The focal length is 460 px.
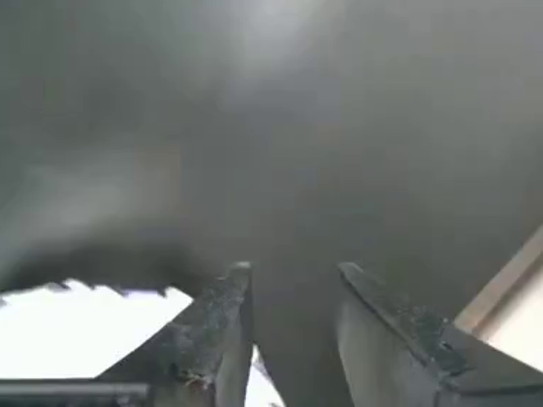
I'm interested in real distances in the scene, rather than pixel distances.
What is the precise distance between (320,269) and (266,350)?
0.061 m

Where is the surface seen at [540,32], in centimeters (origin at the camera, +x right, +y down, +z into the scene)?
(15.8, -10.1, 27.7)

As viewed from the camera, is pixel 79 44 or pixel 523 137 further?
pixel 523 137

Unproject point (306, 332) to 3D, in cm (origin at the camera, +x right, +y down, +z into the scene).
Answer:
(2.2, 8.0, 29.0)

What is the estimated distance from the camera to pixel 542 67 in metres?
0.283

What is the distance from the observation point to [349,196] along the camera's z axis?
0.895 feet

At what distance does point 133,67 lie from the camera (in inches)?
8.81

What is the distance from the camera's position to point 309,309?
0.286m

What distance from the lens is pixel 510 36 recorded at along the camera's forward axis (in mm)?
272

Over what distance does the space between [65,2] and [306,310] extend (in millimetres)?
212

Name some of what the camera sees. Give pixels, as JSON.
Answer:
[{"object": "white bowl", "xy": [65, 333]}]

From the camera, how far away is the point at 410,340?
2.70 inches

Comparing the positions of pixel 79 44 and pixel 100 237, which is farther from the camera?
pixel 100 237

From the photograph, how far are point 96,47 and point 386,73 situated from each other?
15.3cm

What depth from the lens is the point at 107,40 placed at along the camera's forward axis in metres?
0.218

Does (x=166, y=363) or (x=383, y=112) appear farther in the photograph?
(x=383, y=112)

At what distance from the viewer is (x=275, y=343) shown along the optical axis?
286 mm
